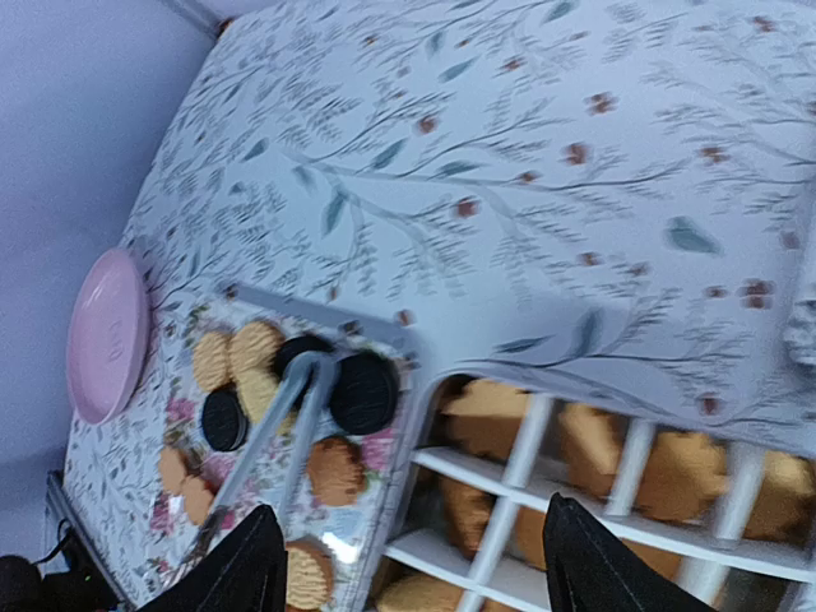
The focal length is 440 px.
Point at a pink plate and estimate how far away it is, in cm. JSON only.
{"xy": [109, 321], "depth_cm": 42.1}
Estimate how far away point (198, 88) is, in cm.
46.1
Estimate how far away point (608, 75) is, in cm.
22.8
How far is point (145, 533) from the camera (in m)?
0.332
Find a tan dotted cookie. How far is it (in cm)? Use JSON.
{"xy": [211, 353], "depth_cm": 30.8}
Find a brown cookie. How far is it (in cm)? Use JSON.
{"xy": [335, 471], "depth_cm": 24.3}
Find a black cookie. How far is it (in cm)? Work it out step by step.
Location: (366, 389)
Endpoints: (354, 433), (376, 355)
Apparent size = sqrt((376 - 354)^2 + (433 - 355)^2) = 81 px
Physical size ≈ 4.7 cm
Depth = focal length * physical size / apparent size = 440 * 4.7 / 81 = 25.5 cm
